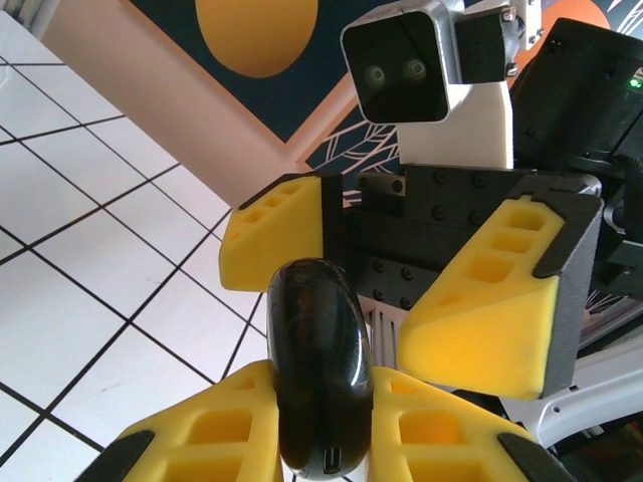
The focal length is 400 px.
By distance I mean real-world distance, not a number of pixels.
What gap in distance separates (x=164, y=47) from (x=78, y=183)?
297 millimetres

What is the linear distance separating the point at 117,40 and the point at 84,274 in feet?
1.421

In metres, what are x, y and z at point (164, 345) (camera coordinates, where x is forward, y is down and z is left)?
(0.354, 0.092, 0.139)

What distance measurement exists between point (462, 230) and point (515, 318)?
2.97 inches

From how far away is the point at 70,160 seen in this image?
428mm

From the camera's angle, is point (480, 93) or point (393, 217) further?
point (393, 217)

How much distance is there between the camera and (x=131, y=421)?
0.947ft

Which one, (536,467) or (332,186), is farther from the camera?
(332,186)

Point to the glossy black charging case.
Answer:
(319,363)

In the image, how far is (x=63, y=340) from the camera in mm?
294

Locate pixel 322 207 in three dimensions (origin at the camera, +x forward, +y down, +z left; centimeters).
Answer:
(18.5, -1.7, -0.1)

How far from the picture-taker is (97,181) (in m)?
0.436

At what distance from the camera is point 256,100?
61.4cm

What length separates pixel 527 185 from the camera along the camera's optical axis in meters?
0.130

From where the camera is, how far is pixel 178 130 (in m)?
0.641

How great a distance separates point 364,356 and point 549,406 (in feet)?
1.260

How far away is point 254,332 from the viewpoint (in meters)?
0.452

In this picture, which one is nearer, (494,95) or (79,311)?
(494,95)
